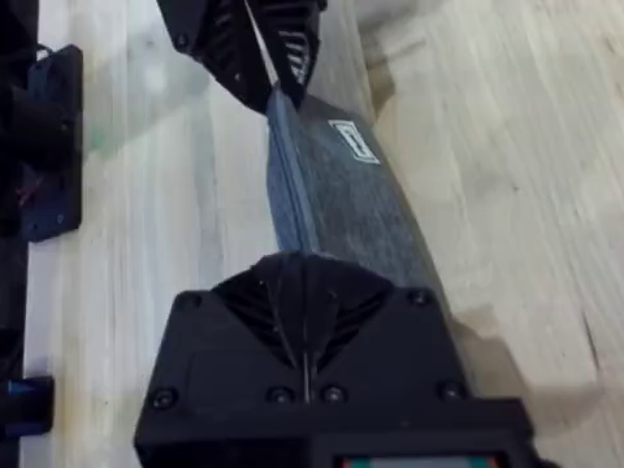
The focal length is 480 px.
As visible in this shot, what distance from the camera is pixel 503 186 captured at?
294 mm

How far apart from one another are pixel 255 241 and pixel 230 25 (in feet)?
0.518

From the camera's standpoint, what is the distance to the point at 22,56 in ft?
1.715

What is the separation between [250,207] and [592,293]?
23.2 cm

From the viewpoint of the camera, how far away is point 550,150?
287 mm

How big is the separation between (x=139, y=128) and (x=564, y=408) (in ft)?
1.287

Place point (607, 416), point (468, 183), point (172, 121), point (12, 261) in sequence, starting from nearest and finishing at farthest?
point (607, 416) → point (468, 183) → point (172, 121) → point (12, 261)

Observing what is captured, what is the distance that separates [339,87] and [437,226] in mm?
131

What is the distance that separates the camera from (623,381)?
25.0cm

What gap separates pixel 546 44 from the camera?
302 millimetres

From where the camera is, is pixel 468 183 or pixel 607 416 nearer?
pixel 607 416

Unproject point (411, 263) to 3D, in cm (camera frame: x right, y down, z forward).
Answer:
(5.5, 1.6, 26.3)

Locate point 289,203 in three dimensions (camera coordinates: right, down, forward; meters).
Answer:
(-0.012, -0.016, 0.247)

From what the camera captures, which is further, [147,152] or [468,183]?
[147,152]

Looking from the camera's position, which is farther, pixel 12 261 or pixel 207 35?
pixel 12 261

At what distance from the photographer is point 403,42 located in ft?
1.124

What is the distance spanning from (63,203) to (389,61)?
1.046 ft

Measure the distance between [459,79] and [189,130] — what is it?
0.224 m

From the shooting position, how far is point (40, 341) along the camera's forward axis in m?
0.428

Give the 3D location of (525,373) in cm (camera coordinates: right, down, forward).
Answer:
(11.9, 7.8, 26.8)

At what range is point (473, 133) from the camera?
309mm

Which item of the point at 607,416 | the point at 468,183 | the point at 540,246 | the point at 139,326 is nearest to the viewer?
the point at 607,416

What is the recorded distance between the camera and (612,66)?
0.283 metres
